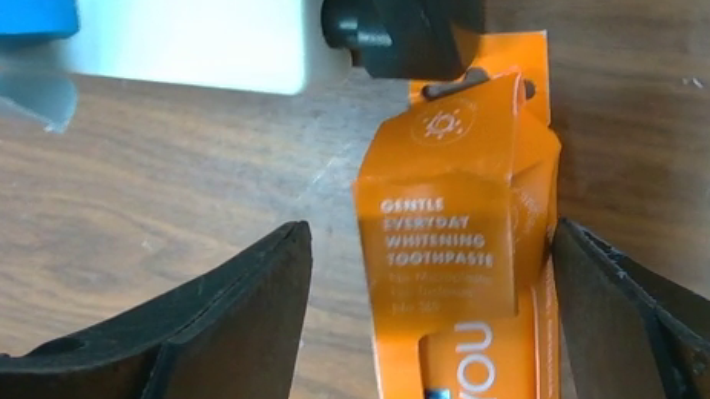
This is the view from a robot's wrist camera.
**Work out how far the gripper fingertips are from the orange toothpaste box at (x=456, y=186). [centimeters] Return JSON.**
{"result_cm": 3.1}

